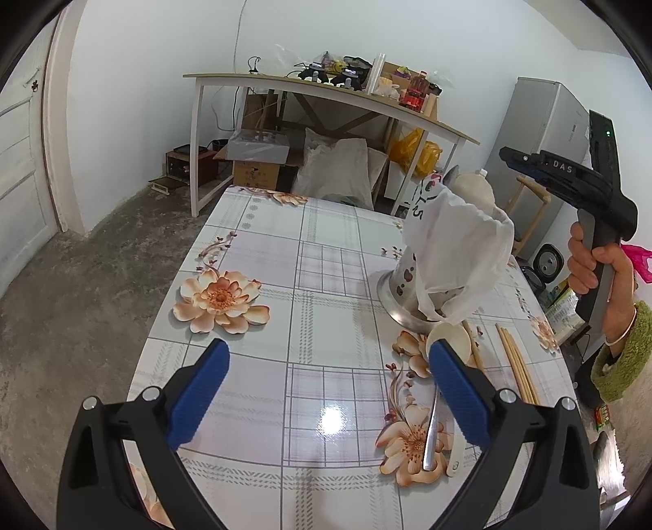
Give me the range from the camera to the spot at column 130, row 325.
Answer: Roughly 63.4 cm.
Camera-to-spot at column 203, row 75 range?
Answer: Roughly 65.6 cm.
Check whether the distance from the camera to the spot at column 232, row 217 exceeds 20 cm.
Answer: Yes.
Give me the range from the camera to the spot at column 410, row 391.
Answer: Roughly 22.8 cm.
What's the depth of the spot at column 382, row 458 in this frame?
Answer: Roughly 17.0 cm.
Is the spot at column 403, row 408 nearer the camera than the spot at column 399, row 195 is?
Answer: Yes.
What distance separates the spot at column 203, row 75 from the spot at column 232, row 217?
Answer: Roughly 81.9 cm.
